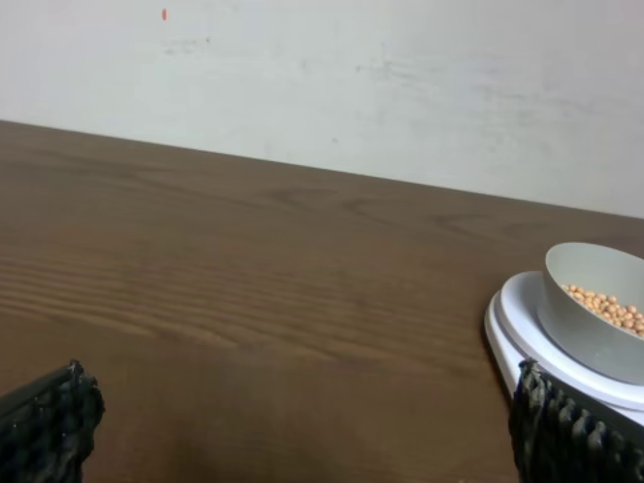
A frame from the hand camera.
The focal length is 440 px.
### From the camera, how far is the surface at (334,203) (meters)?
Roughly 0.531 meters from the viewpoint.

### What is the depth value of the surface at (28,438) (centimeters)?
Maybe 7.2 centimeters.

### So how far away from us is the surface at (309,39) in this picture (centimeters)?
I'd say 53.2 centimeters.

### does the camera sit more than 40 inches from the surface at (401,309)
nope

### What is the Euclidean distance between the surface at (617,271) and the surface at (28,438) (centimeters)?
Approximately 40.8 centimeters.

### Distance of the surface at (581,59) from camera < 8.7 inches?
nope

